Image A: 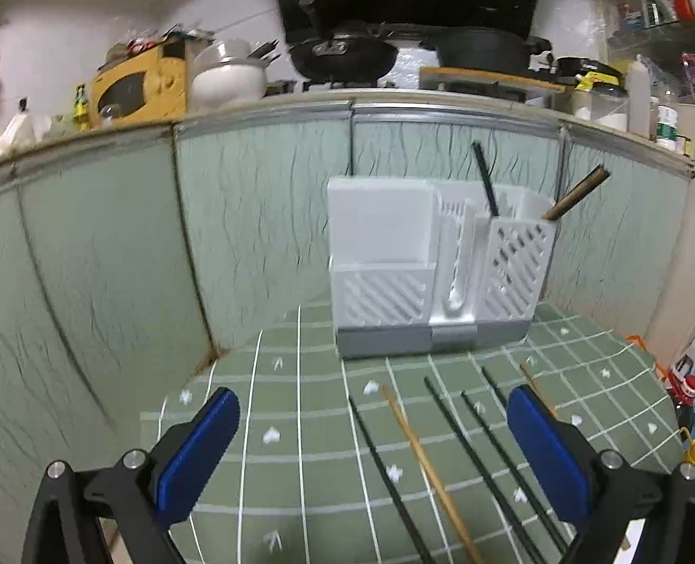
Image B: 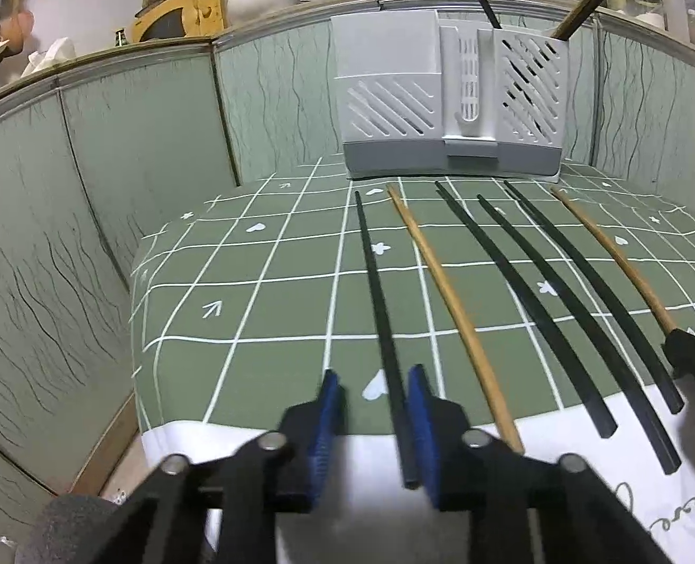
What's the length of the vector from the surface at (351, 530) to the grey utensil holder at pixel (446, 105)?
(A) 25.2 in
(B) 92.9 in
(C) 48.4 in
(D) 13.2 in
D
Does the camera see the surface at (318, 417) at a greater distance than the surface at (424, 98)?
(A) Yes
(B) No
B
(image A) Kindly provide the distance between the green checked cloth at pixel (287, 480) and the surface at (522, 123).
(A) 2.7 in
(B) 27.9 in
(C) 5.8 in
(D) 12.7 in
B
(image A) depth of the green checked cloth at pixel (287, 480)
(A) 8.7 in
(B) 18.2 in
A
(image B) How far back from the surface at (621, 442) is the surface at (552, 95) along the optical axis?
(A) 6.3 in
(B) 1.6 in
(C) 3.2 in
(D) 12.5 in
A
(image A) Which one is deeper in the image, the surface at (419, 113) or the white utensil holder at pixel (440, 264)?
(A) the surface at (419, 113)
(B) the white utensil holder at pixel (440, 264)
A
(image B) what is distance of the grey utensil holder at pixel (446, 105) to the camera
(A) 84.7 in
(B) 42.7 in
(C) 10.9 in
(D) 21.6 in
C
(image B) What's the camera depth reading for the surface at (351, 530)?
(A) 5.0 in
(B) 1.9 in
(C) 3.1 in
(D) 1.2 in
C
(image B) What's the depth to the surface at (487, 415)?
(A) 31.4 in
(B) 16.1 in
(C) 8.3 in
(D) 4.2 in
D
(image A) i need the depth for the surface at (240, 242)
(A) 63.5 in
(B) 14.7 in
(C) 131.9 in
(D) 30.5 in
D
